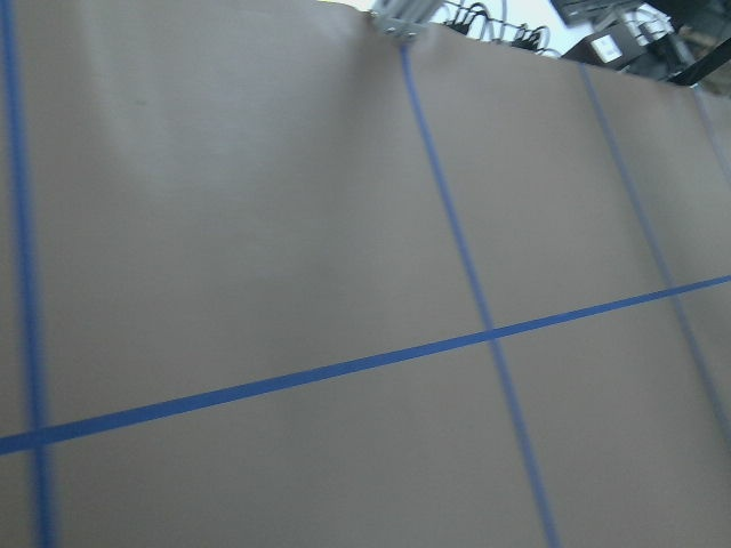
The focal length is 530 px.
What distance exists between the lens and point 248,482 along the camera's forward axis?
0.37 metres

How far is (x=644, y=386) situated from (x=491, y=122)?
385 millimetres

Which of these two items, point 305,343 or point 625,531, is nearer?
point 305,343

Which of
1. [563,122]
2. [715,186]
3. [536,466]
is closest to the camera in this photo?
[536,466]

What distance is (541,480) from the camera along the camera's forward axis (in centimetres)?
52.0

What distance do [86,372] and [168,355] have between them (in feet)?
0.17

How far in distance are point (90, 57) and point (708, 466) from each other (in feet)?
2.71

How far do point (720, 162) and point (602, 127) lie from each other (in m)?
0.40

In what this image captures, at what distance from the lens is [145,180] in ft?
1.35

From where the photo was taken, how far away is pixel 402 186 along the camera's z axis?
558 millimetres

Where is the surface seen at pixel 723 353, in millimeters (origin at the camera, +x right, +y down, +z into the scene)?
(542, 117, 800)

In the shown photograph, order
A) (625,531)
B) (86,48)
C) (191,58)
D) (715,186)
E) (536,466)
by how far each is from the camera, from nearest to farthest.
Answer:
1. (86,48)
2. (191,58)
3. (536,466)
4. (625,531)
5. (715,186)

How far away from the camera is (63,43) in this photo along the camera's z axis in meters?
0.41

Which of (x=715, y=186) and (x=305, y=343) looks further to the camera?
(x=715, y=186)

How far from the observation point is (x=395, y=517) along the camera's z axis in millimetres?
425

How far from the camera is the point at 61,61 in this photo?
1.340 feet

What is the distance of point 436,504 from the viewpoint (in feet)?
1.47

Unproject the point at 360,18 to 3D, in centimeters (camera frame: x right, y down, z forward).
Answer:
(-0.6, -29.9, 61.5)

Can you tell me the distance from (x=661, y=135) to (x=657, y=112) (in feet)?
0.18

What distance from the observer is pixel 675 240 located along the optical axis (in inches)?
33.09

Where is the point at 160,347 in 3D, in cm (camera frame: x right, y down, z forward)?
(-14.5, 5.0, 37.5)

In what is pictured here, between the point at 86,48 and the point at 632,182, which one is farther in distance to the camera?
the point at 632,182

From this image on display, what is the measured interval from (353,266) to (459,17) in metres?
0.56
